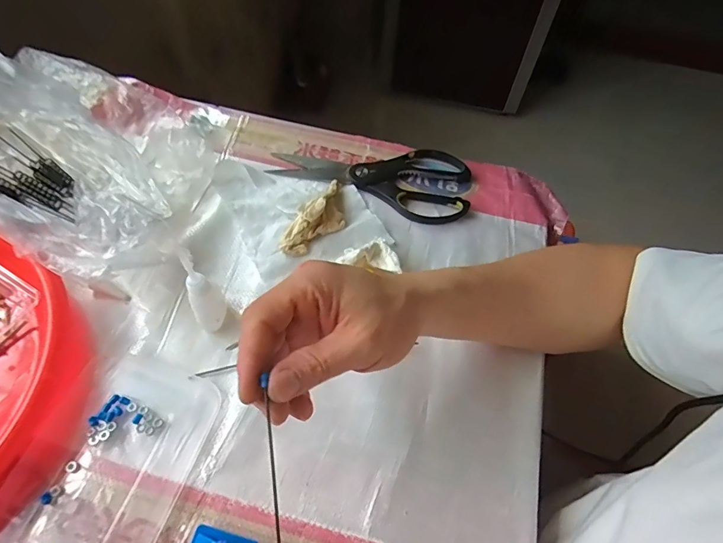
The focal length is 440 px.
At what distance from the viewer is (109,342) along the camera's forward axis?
0.372 metres

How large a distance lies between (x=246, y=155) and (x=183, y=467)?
33.5 cm

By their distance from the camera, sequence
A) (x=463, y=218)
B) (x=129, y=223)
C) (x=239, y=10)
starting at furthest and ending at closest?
(x=239, y=10) > (x=463, y=218) > (x=129, y=223)

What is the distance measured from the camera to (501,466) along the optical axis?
33.5 cm

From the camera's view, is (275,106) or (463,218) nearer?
(463,218)

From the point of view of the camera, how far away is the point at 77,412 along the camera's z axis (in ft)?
1.130

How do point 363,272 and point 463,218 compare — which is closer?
point 363,272

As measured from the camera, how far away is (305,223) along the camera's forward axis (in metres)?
0.424

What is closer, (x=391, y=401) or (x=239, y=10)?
(x=391, y=401)

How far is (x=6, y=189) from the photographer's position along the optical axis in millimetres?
445

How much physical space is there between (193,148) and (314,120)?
158.9 centimetres

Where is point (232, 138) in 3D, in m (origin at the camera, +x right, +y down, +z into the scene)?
(-0.153, -0.158, 0.518)

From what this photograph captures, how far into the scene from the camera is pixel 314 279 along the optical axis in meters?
0.248

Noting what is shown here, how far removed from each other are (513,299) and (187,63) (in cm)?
120.5

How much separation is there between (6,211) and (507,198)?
48.5 centimetres

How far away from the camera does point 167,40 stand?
1.097m

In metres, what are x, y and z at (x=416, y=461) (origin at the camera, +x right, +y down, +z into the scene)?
(0.042, 0.145, 0.332)

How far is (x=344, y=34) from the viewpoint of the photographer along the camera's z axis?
176.9cm

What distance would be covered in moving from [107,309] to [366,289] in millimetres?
266

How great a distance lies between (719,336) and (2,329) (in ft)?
1.721

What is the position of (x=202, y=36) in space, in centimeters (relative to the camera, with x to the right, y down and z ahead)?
(-43.2, -63.8, 118.3)

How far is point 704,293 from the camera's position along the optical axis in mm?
283

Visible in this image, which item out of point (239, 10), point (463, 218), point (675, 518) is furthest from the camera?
point (239, 10)
